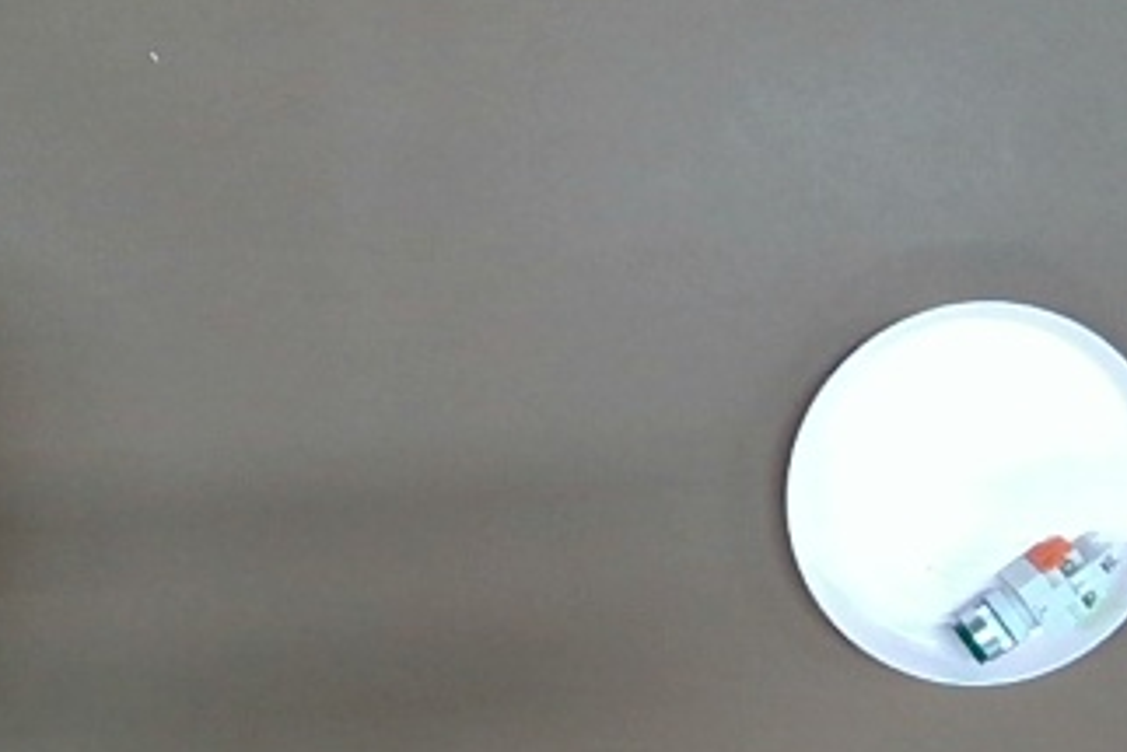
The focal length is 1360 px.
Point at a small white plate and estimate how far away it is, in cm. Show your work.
Position in the image: (985, 431)
Edges: (981, 306), (981, 683)
Size in pixels = 683 - 306 = 377 px
Physical size ~ 18.0 cm
Depth = focal length * physical size / size in pixels = 1360 * 18.0 / 377 = 64.9 cm
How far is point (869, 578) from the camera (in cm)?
65.8
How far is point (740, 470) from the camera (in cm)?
65.8
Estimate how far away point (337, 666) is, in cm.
67.5
